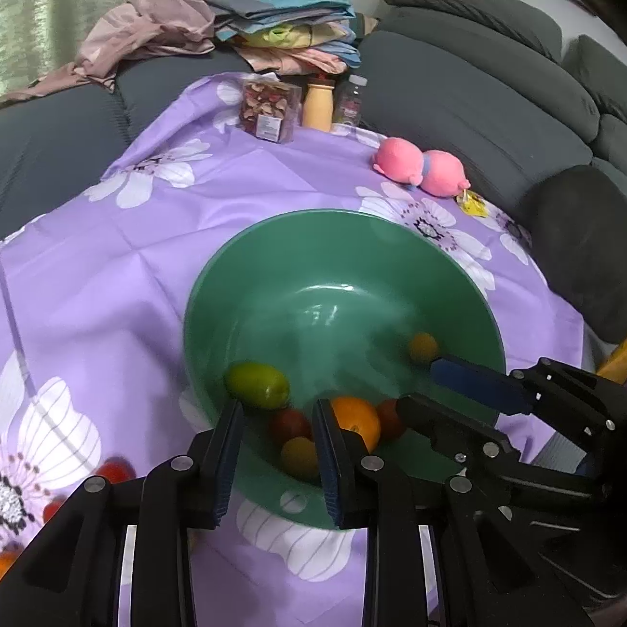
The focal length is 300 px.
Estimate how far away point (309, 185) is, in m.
0.36
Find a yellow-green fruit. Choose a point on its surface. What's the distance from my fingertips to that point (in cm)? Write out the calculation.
Where the fingertips would meet: pixel (281, 408), depth ≈ 13.1 cm
Yellow-green fruit: pixel (260, 386), depth ≈ 18.8 cm
Ahead = object depth - fingertip depth = 18.8 - 13.1 = 5.7 cm
Right of the fingertips ≈ -1.4 cm
Down from the fingertips ≈ 0.1 cm
Distance = √(ahead² + right² + down²) = √(5.7² + (-1.4)² + 0.1²) = 5.9 cm
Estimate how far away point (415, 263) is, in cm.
22.0
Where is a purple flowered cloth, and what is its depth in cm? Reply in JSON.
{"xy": [43, 366], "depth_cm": 18.2}
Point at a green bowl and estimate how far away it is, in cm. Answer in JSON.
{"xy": [324, 297], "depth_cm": 25.4}
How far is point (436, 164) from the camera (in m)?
0.40
